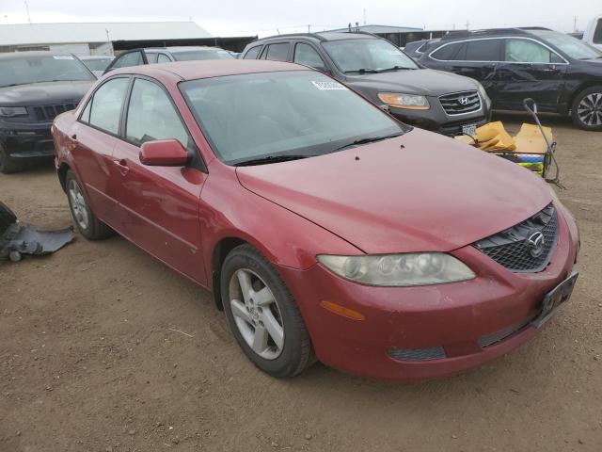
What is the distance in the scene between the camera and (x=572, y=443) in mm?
2178

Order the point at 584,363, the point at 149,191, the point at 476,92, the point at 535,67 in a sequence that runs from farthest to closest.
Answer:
the point at 535,67 → the point at 476,92 → the point at 149,191 → the point at 584,363

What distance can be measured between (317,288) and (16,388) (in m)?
1.84

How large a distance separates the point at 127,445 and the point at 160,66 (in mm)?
2532

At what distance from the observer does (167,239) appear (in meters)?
3.27

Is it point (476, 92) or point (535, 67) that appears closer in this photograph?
point (476, 92)

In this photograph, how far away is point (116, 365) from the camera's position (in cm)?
291

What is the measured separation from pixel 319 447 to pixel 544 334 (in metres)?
1.50

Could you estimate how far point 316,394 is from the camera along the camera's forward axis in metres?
2.58

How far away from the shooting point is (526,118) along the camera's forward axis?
389 inches

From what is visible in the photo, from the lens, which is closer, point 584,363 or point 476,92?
point 584,363

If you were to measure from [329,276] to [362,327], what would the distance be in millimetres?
251

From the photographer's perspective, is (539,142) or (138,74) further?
(539,142)

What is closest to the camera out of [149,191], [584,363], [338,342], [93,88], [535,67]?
[338,342]

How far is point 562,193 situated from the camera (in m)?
5.21

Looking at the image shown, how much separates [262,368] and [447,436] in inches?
38.7

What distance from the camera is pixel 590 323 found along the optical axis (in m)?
2.97

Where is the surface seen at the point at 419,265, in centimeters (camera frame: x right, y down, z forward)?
(49, 16, 213)

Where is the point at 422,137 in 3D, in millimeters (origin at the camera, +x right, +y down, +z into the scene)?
(805, -581, 3365)

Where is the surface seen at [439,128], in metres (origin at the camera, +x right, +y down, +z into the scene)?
(1.73, -1.22, 6.36)

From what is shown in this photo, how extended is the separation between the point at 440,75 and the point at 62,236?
5.39m

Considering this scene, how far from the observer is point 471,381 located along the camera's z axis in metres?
2.58

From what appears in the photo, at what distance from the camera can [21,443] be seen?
2.41 m
